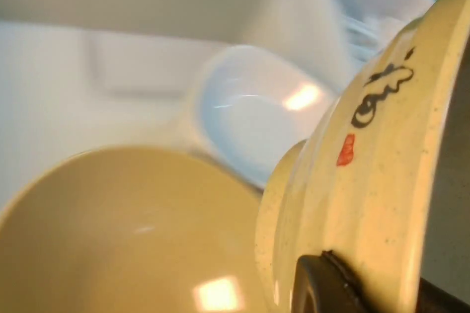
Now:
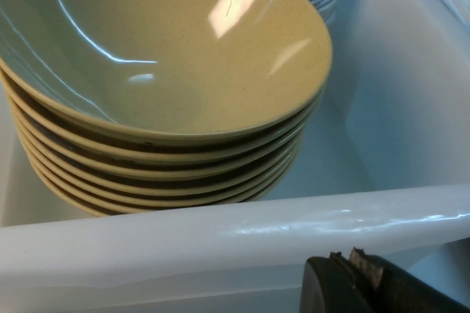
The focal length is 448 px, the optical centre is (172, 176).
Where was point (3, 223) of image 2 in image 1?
out of view
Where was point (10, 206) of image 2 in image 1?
out of view
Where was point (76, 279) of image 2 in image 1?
out of view
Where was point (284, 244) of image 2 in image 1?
out of view
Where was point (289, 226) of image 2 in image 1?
out of view
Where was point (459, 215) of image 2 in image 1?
out of view
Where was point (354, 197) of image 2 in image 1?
out of view
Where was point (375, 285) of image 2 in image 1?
on the gripper
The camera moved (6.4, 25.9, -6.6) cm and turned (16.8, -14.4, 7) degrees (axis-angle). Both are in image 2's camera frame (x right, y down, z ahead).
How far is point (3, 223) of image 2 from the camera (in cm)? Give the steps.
Match in image 1: out of view, so can't triangulate
Depth by eye ~ 40.1 cm
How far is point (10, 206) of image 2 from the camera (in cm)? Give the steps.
Match in image 1: out of view, so can't triangulate
Depth by eye ~ 41.2 cm
